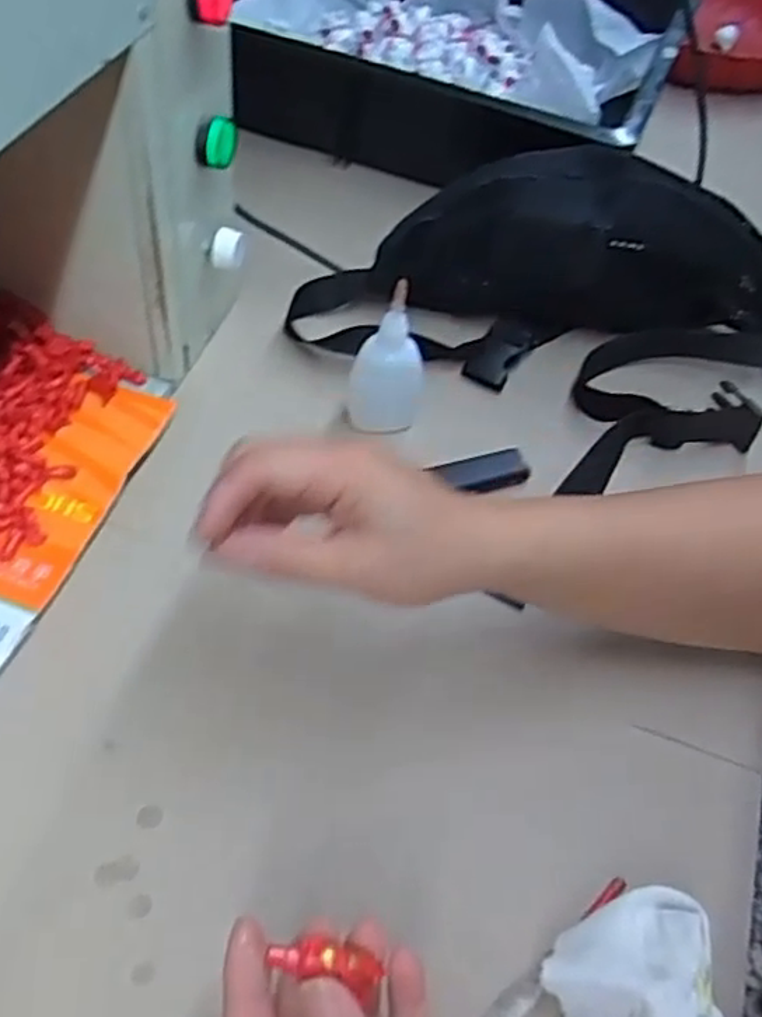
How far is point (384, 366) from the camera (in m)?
0.509
